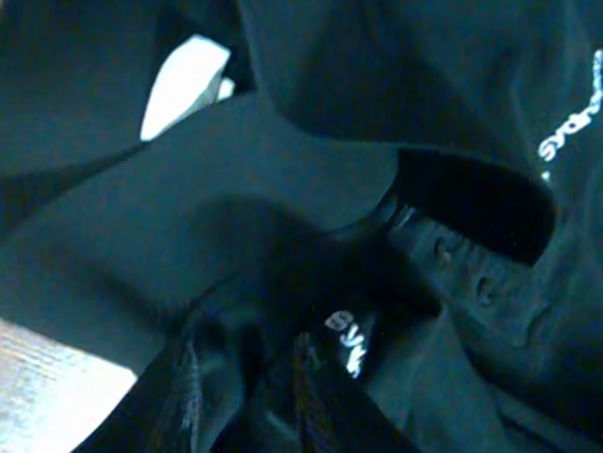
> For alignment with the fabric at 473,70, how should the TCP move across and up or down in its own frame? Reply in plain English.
Go 8.9 cm to the right and 3.1 cm up.
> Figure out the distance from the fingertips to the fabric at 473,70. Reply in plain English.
I estimate 15.3 cm.
